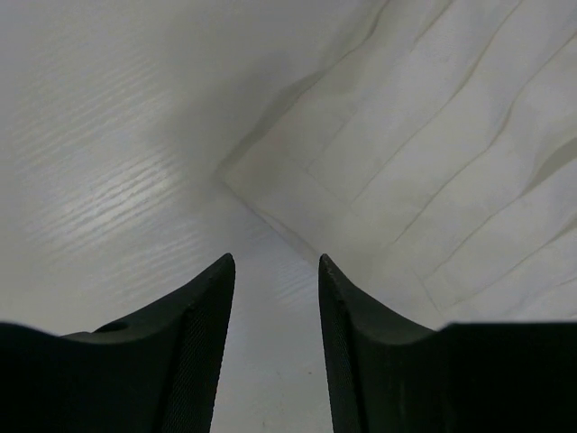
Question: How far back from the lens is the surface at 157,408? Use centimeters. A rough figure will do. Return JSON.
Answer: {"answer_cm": 7}

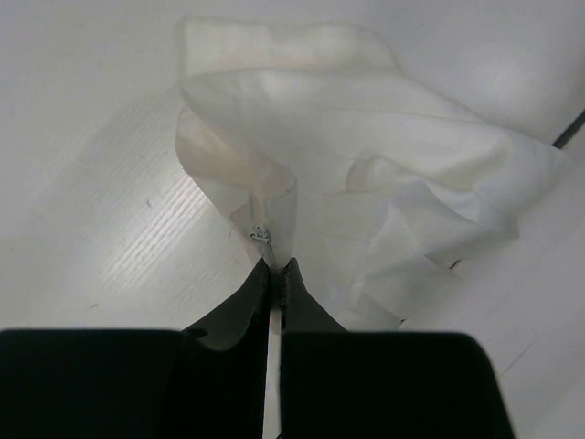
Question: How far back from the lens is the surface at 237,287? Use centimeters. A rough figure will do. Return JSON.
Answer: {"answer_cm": 36}

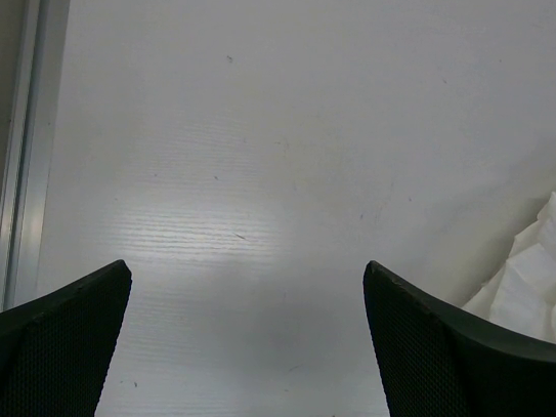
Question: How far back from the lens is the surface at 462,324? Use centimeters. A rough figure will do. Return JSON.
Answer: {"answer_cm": 9}

